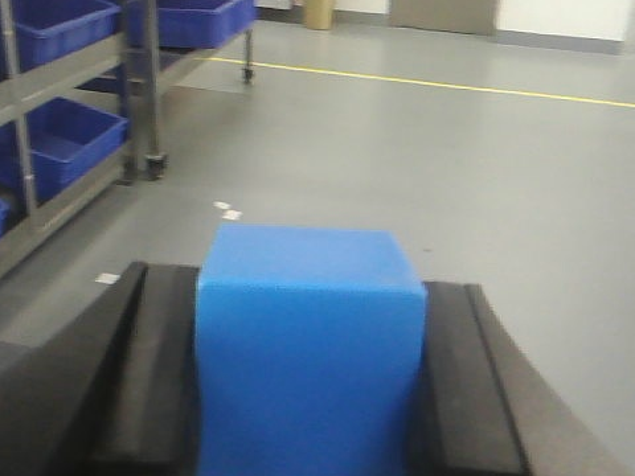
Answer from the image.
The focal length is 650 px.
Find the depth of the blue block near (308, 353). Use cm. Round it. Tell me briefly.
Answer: The camera is separated from the blue block near (308, 353) by 10 cm.
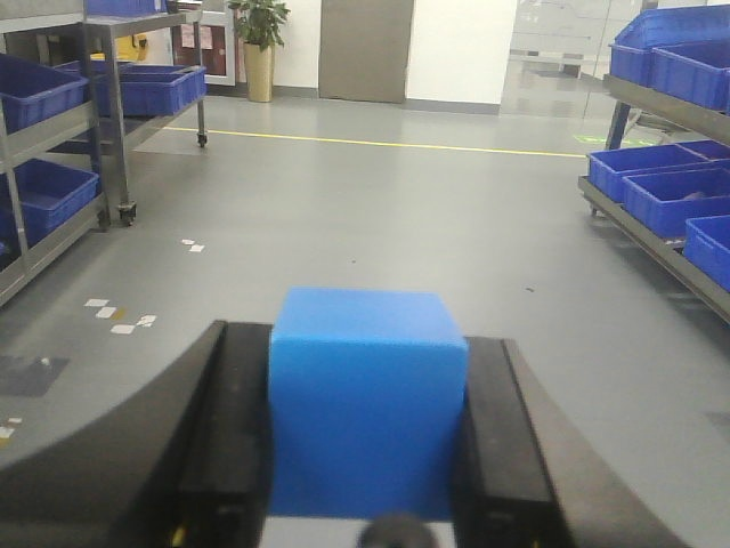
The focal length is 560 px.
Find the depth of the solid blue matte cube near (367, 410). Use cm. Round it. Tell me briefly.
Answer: The camera is separated from the solid blue matte cube near (367, 410) by 10 cm.
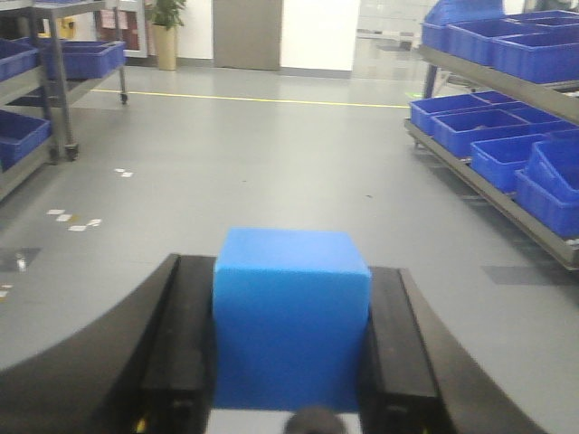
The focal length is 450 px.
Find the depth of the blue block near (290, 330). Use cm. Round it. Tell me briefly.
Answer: The camera is separated from the blue block near (290, 330) by 10 cm.
